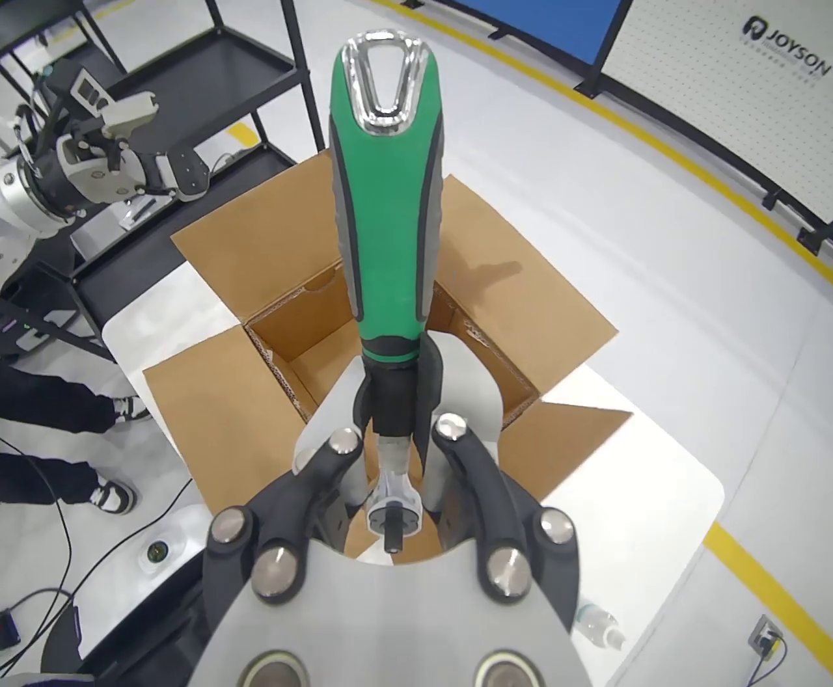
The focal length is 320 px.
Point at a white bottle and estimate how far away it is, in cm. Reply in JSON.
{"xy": [594, 621], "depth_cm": 35.1}
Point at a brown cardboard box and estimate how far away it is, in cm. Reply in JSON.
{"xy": [235, 399], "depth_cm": 34.0}
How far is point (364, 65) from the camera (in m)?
0.07
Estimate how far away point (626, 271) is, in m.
1.35
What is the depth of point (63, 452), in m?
1.02
